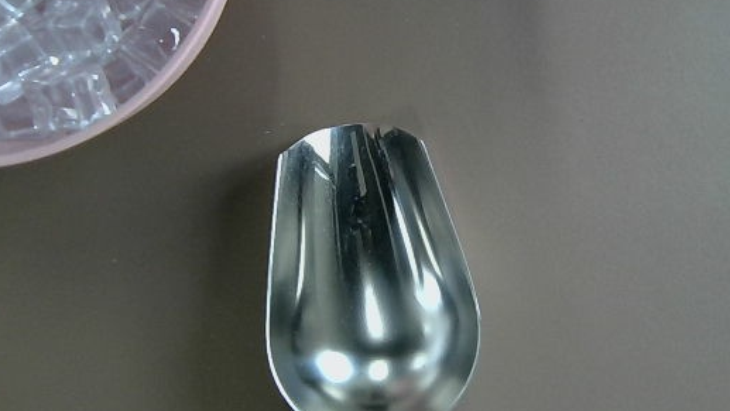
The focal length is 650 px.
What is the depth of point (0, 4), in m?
0.264
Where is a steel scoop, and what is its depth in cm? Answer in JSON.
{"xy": [372, 300], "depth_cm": 31.6}
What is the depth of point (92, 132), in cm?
23.6
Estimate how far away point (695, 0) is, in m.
0.343
